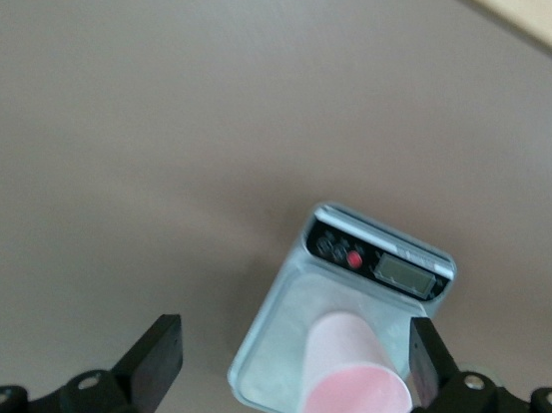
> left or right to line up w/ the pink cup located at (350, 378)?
To bring the tool in line with the pink cup located at (350, 378), nudge it right.
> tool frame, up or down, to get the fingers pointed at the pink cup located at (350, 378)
In the gripper's own frame, the vertical direction toward the pink cup located at (350, 378) is down.
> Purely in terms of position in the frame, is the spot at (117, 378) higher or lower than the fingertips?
The spot at (117, 378) is lower in the frame.
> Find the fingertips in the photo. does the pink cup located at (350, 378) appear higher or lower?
In the photo, the pink cup located at (350, 378) appears lower than the fingertips.
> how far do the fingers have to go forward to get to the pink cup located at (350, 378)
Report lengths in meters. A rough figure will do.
Counting only the direction the gripper points, the pink cup located at (350, 378) is ahead of the jaw tips by 0.07 meters.
